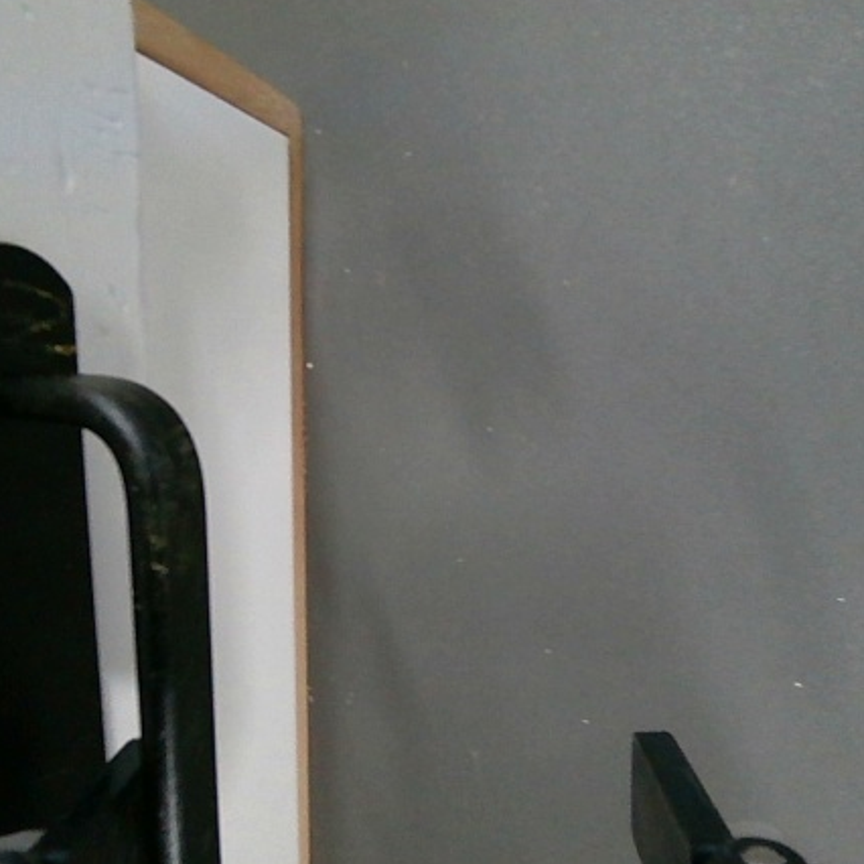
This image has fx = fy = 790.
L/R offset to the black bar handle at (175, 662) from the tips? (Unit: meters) left 0.034
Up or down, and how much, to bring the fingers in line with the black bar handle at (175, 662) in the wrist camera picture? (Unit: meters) up 0.039
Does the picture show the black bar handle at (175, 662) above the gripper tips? yes
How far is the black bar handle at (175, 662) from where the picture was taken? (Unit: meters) 0.123
